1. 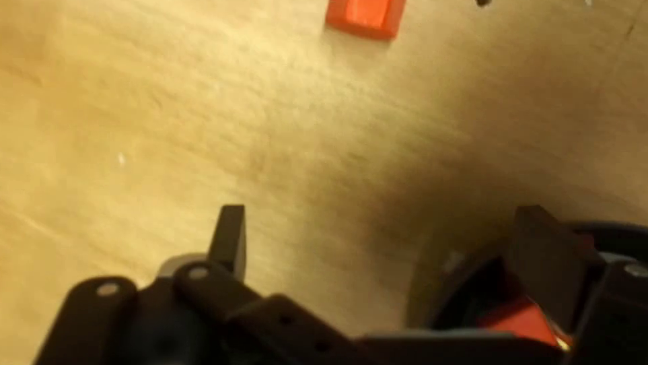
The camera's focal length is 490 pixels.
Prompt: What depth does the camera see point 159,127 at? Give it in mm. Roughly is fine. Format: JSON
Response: {"result_mm": 292}

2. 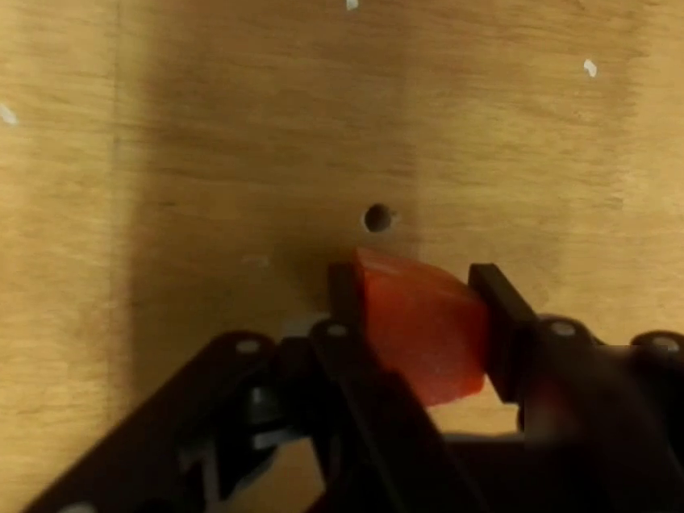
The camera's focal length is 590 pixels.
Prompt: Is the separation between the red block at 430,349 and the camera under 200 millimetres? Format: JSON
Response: {"result": true}

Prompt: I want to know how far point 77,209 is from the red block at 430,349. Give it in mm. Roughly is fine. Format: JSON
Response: {"result_mm": 105}

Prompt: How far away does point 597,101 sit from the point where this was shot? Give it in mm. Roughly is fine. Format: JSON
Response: {"result_mm": 202}

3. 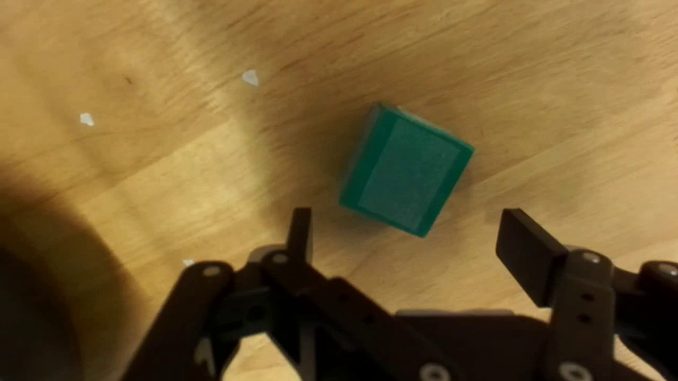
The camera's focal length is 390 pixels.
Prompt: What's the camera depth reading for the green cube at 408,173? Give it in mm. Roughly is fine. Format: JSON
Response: {"result_mm": 142}

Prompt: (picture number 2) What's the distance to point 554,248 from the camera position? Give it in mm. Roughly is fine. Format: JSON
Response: {"result_mm": 209}

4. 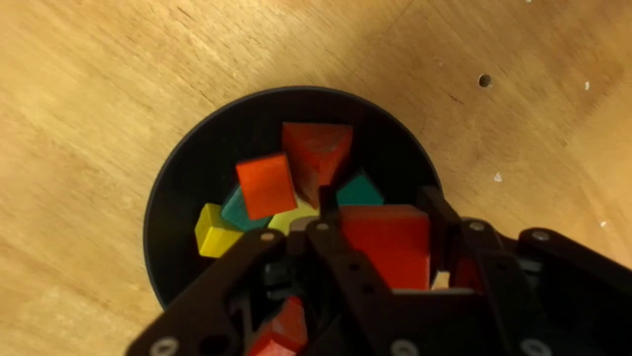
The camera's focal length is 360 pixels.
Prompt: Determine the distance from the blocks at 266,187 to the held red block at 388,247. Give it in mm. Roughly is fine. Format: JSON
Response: {"result_mm": 81}

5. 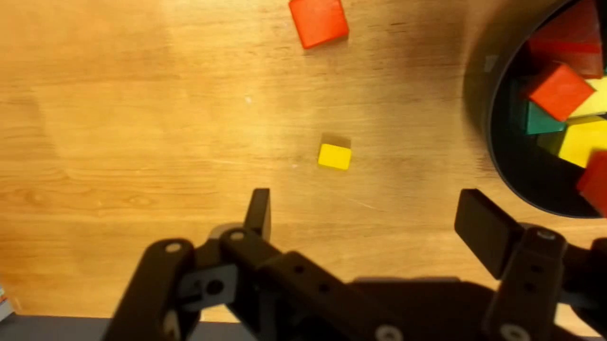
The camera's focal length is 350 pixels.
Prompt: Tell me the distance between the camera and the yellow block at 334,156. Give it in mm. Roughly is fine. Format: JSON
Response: {"result_mm": 314}

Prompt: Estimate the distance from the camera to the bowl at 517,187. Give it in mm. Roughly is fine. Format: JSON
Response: {"result_mm": 266}

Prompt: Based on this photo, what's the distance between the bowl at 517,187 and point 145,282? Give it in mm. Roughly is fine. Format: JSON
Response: {"result_mm": 269}

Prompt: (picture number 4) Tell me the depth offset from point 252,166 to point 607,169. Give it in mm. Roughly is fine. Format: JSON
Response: {"result_mm": 100}

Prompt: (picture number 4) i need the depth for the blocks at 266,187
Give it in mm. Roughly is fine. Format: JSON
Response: {"result_mm": 203}

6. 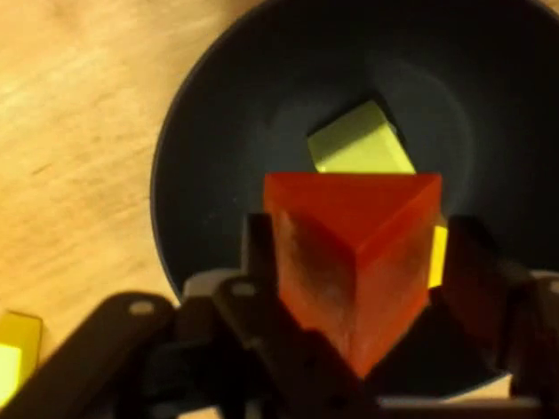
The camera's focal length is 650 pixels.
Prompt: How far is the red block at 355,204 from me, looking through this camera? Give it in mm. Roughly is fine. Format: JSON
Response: {"result_mm": 156}

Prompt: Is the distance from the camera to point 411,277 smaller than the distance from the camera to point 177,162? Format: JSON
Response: {"result": true}

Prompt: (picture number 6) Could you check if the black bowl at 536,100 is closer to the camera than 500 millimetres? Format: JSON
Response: {"result": true}

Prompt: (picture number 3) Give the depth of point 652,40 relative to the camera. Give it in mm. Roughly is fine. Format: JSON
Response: {"result_mm": 155}

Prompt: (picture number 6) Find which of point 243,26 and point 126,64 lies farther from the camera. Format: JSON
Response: {"result": "point 126,64"}

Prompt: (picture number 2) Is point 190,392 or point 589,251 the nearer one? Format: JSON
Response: {"result": "point 190,392"}

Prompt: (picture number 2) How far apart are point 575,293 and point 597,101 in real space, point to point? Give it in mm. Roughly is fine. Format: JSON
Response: {"result_mm": 66}

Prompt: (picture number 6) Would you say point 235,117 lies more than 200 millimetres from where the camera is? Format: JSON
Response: {"result": true}

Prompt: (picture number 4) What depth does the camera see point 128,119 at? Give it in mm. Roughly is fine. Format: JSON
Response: {"result_mm": 240}

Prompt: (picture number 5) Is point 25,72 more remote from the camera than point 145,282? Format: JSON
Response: {"result": true}

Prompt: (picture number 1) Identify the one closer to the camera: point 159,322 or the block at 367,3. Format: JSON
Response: {"result": "point 159,322"}

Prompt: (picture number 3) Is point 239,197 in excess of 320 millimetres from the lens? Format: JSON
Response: {"result": false}

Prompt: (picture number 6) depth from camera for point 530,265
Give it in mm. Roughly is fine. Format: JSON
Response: {"result_mm": 276}

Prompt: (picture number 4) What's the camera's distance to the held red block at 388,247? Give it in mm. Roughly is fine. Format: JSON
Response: {"result_mm": 151}

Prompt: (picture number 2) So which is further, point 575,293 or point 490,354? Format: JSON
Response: {"result": "point 575,293"}

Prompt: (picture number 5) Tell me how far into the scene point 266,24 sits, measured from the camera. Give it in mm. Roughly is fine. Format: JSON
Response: {"result_mm": 292}

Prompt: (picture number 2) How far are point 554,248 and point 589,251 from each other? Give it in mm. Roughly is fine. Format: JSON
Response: {"result_mm": 14}

